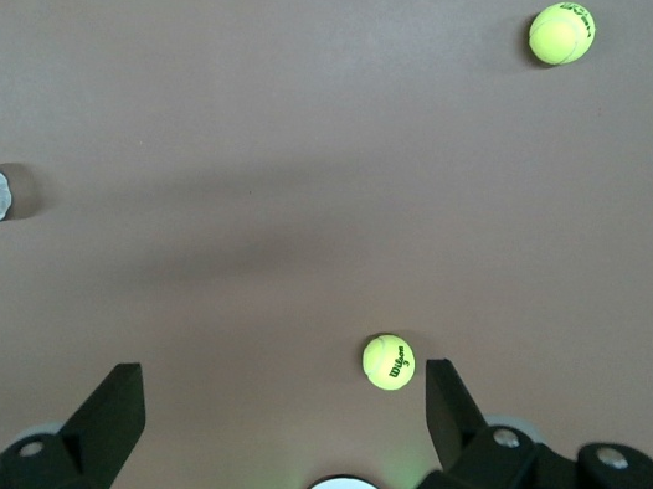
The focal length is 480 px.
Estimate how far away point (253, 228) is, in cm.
63.6
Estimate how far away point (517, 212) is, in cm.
61.8
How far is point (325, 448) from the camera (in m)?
0.71
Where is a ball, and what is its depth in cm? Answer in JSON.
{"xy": [564, 29], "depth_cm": 51.3}
